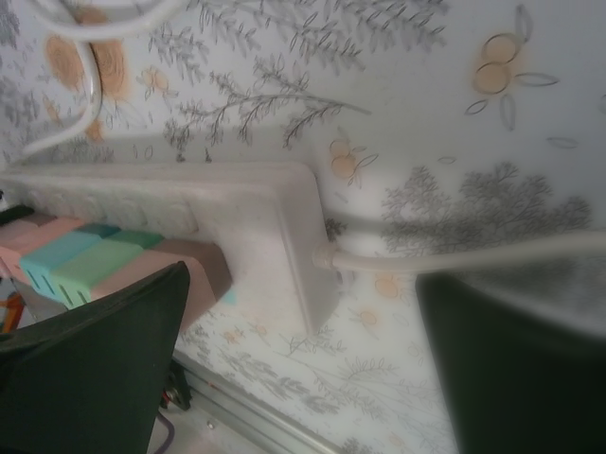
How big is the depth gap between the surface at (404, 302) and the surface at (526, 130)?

2.3 in

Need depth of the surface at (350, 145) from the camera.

5.7 in

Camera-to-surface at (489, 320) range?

3.6 in

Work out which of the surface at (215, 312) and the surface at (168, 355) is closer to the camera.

The surface at (168, 355)

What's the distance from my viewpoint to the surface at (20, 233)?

10.0 in

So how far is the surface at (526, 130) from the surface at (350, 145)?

2.4 in

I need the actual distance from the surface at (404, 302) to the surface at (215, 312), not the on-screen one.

6.0 in

